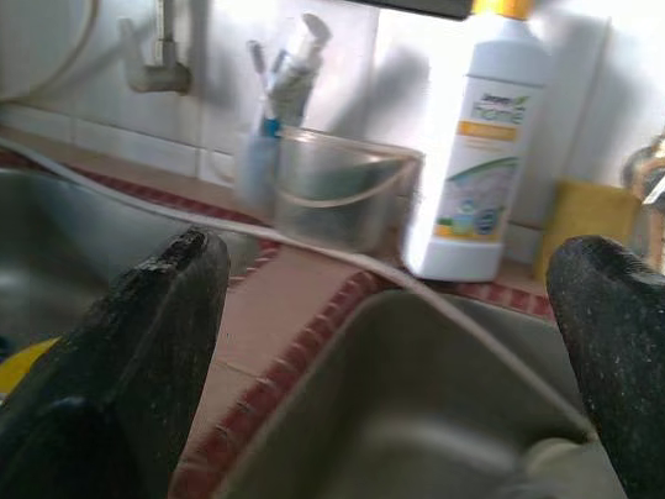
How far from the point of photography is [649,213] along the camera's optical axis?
1.217 ft

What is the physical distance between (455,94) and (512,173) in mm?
75

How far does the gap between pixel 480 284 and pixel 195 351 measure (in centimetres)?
35.4

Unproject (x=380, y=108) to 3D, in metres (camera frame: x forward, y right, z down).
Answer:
(0.469, 0.046, -0.135)

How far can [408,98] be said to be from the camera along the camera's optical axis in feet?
1.50

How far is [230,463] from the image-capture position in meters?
0.22

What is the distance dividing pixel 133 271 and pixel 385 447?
40.1cm

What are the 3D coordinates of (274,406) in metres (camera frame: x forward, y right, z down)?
(0.257, -0.030, 0.080)

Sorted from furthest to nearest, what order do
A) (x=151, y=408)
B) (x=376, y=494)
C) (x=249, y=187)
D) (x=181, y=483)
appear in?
1. (x=249, y=187)
2. (x=376, y=494)
3. (x=181, y=483)
4. (x=151, y=408)

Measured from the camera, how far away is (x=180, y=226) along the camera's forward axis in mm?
479

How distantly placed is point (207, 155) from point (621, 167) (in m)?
0.41

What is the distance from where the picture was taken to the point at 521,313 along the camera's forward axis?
38.9 centimetres

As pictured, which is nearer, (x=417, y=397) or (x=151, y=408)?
(x=151, y=408)

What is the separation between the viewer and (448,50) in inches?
14.30

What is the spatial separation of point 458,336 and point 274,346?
0.571 feet

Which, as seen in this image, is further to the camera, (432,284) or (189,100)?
(189,100)

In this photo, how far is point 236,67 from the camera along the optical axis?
50.9 cm

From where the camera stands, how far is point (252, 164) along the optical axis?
46.7 cm

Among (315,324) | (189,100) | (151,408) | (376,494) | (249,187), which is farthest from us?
(189,100)

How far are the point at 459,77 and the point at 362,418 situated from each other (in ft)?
0.93

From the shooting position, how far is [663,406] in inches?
2.63

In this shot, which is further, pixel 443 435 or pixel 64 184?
pixel 64 184

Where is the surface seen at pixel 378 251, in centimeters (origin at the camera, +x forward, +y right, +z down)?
(42.0, 3.8, 0.1)
